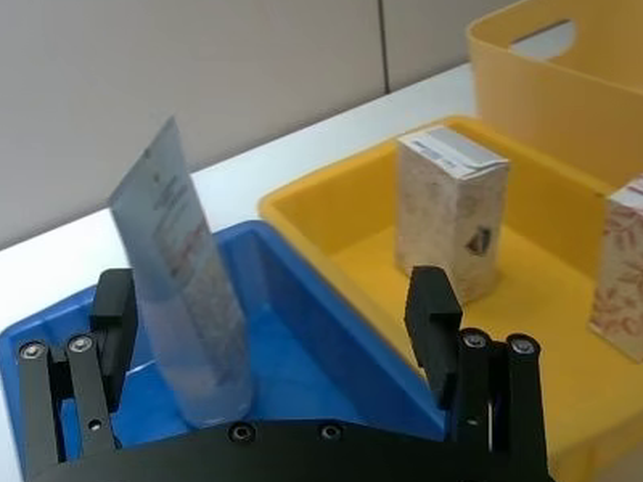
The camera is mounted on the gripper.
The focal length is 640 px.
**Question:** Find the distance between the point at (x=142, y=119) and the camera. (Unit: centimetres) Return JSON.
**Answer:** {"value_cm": 51.3}

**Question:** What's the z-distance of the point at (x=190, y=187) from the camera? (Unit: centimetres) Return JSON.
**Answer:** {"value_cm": 28.9}

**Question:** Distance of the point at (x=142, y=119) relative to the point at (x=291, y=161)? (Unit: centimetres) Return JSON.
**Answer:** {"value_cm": 13.5}

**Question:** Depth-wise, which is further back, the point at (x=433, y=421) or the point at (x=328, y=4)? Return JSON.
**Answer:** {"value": "point at (x=328, y=4)"}

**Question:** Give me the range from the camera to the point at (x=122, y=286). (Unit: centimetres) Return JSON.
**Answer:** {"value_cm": 16.5}

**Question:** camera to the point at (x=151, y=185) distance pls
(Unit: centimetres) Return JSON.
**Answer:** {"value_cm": 25.6}

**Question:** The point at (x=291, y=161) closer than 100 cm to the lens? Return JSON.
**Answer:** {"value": true}

